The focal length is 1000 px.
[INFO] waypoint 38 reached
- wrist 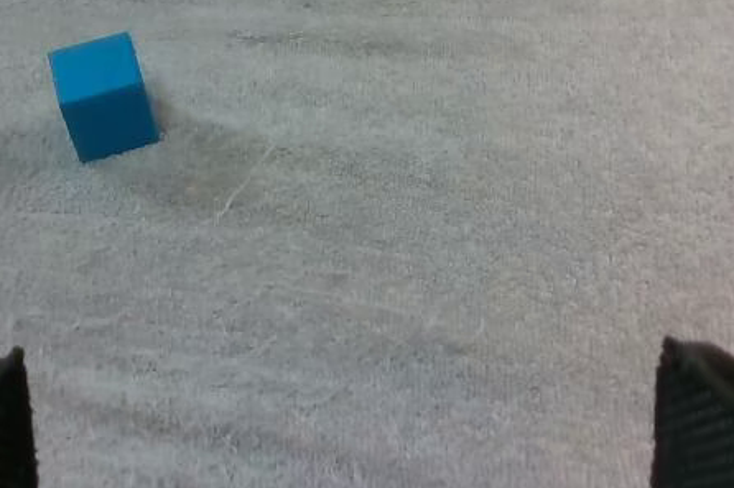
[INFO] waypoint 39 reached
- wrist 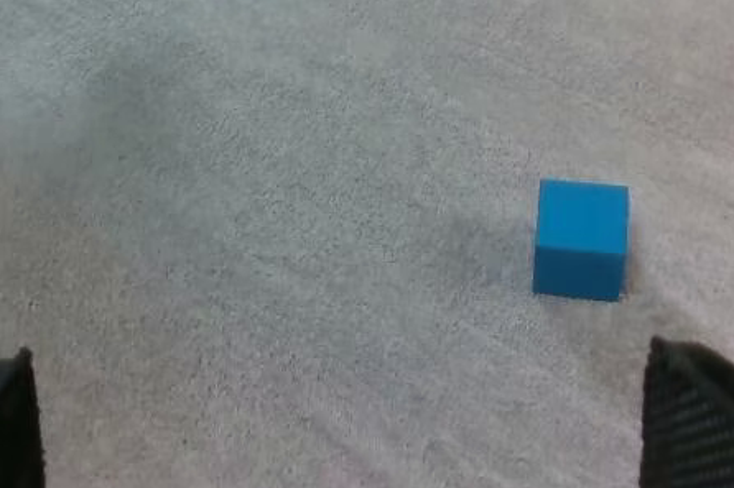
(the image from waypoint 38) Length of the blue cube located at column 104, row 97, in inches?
about 2.2 in
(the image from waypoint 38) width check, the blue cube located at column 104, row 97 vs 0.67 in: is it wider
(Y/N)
Y
